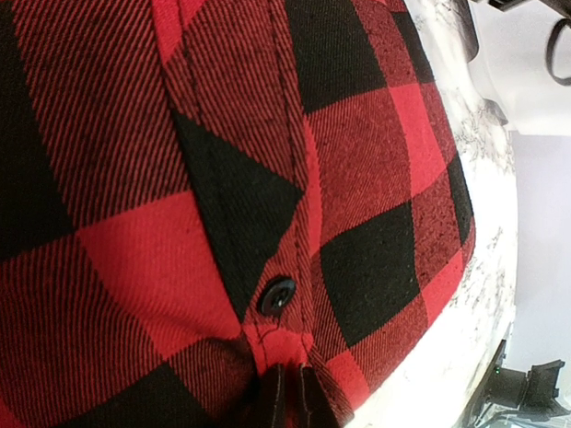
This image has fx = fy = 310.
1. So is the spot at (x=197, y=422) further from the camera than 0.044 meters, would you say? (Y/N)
Y.
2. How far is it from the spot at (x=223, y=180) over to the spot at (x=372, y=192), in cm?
5.4 centimeters.
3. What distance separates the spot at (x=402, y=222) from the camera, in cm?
10.7 centimeters.
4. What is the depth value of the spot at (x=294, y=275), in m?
0.082 meters.
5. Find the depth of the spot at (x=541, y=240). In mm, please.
456 millimeters.
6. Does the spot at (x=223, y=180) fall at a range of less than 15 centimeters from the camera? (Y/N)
Y.
